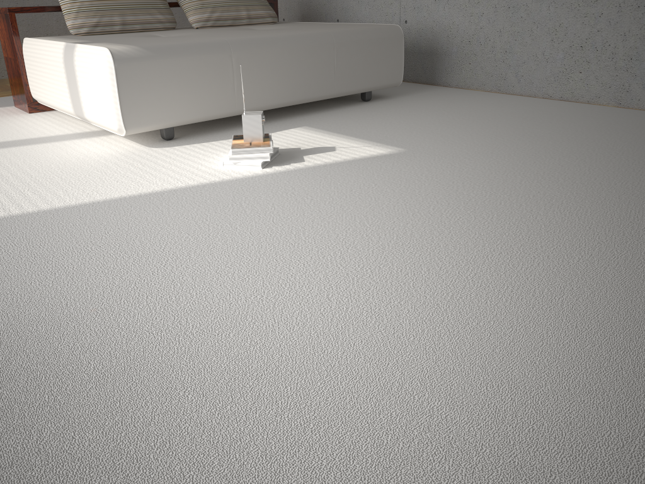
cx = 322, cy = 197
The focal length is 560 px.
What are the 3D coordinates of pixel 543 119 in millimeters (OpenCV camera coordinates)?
(1314, -464, 3315)

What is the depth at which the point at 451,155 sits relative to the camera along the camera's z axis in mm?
2630

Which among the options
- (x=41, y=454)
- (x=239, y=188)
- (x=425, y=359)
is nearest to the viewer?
(x=41, y=454)

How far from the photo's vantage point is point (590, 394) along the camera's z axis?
1.06 m

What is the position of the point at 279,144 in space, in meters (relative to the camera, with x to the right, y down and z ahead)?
(-0.23, -0.28, 2.94)

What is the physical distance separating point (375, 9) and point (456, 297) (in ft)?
13.2

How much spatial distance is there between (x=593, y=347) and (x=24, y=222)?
1833 millimetres

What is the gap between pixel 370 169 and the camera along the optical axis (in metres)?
2.47

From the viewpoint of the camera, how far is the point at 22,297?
4.83 ft

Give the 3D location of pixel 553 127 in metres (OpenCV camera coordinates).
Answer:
(1.29, -0.39, 3.11)

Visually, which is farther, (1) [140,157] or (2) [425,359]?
(1) [140,157]

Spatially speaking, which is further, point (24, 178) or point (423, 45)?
point (423, 45)

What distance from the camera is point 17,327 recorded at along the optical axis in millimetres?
1337

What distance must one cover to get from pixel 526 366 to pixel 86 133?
292 cm

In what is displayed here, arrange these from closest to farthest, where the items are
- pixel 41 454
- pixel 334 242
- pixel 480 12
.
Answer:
pixel 41 454, pixel 334 242, pixel 480 12

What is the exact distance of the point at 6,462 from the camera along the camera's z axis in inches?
37.1

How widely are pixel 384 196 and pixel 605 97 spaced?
91.0 inches

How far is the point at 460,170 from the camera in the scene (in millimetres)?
2412

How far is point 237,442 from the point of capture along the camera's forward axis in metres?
0.97

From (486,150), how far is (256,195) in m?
1.20

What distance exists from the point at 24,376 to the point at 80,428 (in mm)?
237

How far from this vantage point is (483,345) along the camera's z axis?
1216 millimetres

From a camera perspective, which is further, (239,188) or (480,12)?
(480,12)
